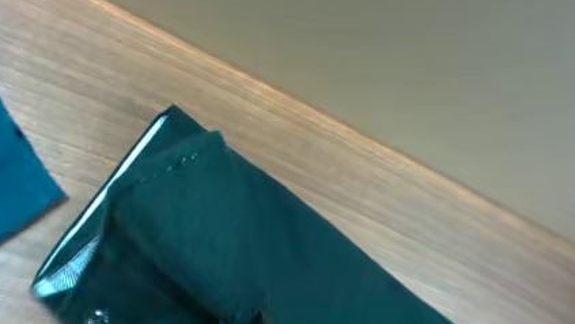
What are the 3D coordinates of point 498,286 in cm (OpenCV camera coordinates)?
(24.0, 14.4, 52.9)

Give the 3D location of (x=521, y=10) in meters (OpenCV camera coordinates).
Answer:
(0.167, -0.109, 0.337)

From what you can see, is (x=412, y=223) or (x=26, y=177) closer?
(x=26, y=177)

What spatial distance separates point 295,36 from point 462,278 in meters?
0.32

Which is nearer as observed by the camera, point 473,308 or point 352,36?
point 352,36

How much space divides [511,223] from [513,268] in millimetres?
59

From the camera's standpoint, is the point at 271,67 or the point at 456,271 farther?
the point at 456,271

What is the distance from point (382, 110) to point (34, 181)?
0.33 meters

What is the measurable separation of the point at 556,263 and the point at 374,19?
0.43 meters

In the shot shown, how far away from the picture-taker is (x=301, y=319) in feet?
1.22

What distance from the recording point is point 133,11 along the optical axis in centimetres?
41.2

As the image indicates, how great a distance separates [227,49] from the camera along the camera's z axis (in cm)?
43.5

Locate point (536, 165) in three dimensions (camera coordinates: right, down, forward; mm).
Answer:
(262, 4, 496)

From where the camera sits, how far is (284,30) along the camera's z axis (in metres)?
0.40

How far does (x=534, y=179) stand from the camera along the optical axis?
1.704 ft

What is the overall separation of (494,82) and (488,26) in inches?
2.58

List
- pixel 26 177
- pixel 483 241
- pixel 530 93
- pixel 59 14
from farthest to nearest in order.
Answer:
pixel 483 241 → pixel 530 93 → pixel 59 14 → pixel 26 177

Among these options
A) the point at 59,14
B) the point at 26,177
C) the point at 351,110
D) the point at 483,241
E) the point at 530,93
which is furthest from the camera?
the point at 483,241

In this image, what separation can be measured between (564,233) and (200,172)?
505 mm

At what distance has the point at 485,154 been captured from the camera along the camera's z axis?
1.633ft

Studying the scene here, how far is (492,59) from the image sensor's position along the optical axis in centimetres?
38.1

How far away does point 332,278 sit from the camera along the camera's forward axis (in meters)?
0.40

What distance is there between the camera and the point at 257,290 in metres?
0.36
